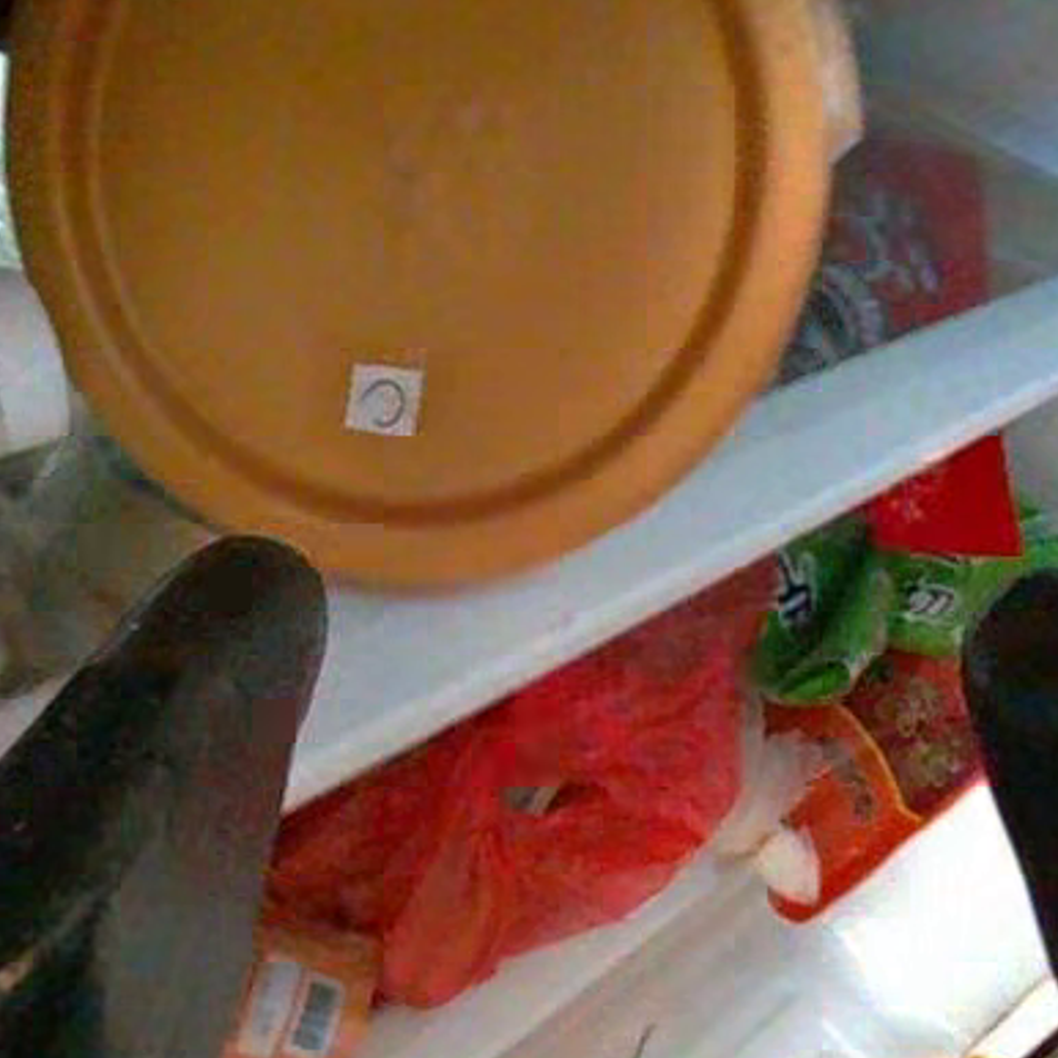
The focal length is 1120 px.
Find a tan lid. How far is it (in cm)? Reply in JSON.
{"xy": [423, 209], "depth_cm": 16.3}
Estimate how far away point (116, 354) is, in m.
0.17
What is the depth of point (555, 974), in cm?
37.0
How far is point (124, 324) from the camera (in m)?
0.17
